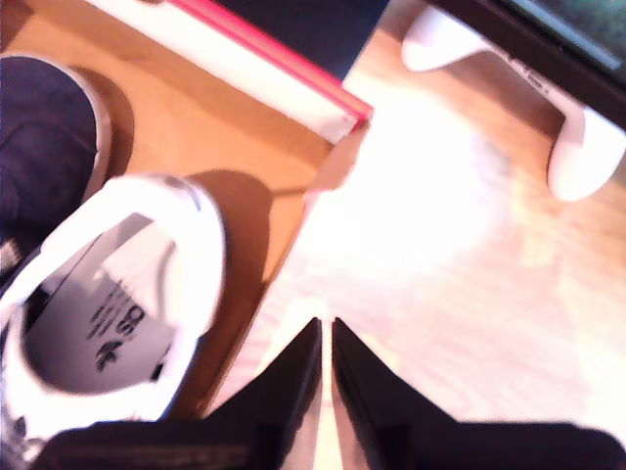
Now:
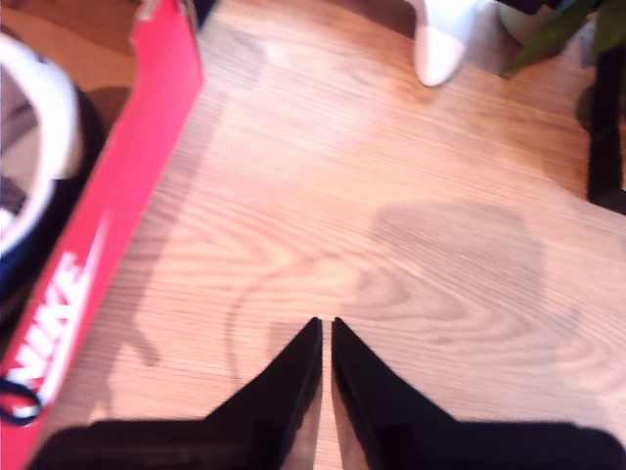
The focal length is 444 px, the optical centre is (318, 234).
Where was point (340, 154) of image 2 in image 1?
[455, 264]
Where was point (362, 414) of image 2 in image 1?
on the gripper
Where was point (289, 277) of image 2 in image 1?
hidden
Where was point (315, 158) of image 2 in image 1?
[428, 266]
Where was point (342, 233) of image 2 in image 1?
[447, 352]
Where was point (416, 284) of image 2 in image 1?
[513, 414]
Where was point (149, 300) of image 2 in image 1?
hidden
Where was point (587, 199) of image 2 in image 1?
out of view
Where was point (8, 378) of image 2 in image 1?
out of view
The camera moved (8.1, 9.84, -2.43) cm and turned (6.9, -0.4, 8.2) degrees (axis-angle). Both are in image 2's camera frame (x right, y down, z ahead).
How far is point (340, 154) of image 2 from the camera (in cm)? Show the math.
Same point in image 1: (455, 264)
Lens distortion: small
Without the rotation = (455, 264) rotated by (-6.9, 0.4, -8.2) degrees = (467, 298)
Shift in y = 298 − 154 = 144 px
Pixels from centre = 298 − 234 = 64 px
Depth = (focal length × move down − pixels from centre × move ahead) ÷ shift = (444 × 9.84 − 64 × (-2.43)) ÷ 144 = (4368.96 − (-155.52)) ÷ 144 = 4524.48 ÷ 144 = 31.4 cm
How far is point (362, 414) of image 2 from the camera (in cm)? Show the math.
Same point in image 1: it moves with the camera, so can't triangulate
Estimated depth ≈ 8.3 cm
